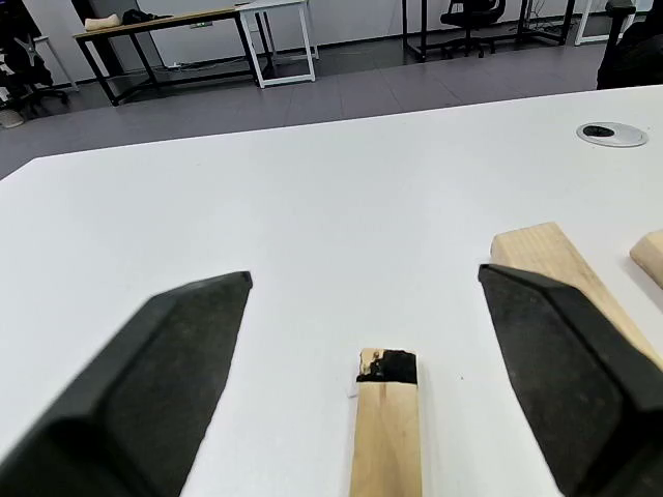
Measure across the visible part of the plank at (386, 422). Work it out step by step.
True span ≈ 2.8 cm
Endpoints: (356, 422), (418, 422)
Span in the image = 418 − 356 = 62 px
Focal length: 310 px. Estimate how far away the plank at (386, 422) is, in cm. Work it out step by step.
Distance from the camera = focal length × true span / span in the image = 310 × 2.8 / 62 = 14.0 cm
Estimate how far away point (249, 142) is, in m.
0.43
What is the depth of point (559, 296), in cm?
6.6
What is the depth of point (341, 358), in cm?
18.5
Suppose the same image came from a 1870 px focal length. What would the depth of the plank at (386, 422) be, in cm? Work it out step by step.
Distance from the camera = focal length × true span / span in the image = 1870 × 2.8 / 62 = 84.5 cm
